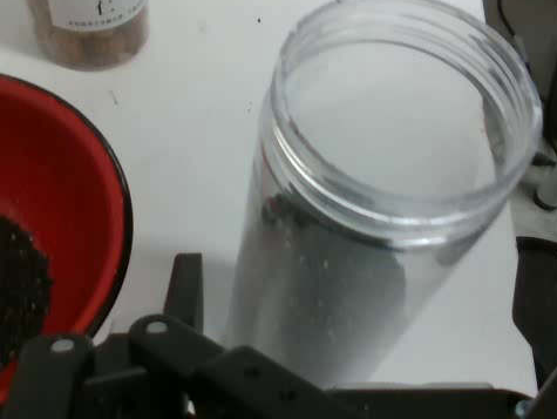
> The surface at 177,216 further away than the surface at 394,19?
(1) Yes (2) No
(1) Yes
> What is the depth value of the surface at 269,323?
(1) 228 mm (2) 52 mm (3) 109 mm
(1) 228 mm
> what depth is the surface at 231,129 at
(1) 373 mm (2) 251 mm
(1) 373 mm
